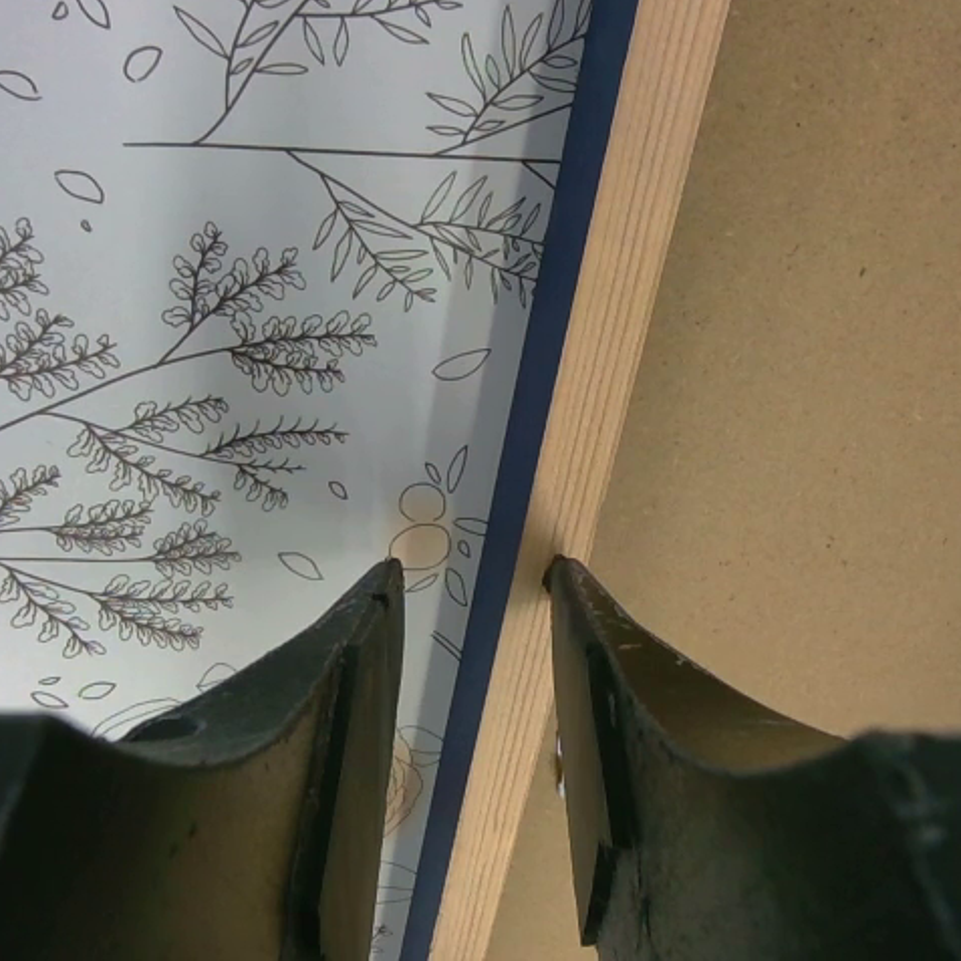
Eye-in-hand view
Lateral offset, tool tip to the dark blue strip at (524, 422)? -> The side offset from the fingertips to the dark blue strip at (524, 422) works out to 0.9 centimetres right.
